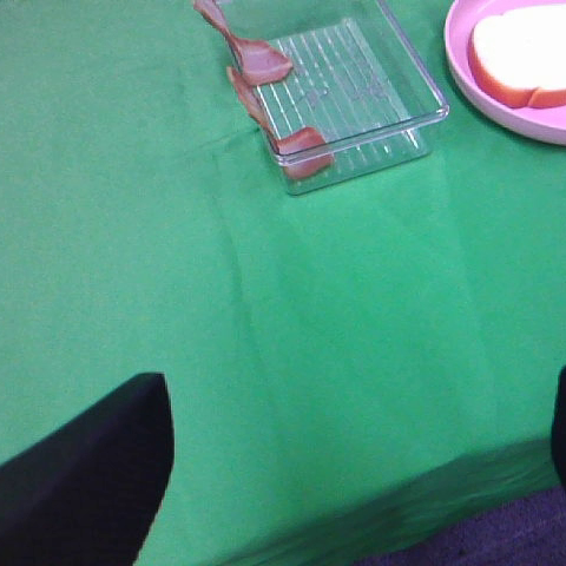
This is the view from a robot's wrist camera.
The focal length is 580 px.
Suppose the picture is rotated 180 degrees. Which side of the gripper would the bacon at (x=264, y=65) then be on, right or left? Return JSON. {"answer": "right"}
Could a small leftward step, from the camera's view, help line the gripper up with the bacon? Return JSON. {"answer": "yes"}
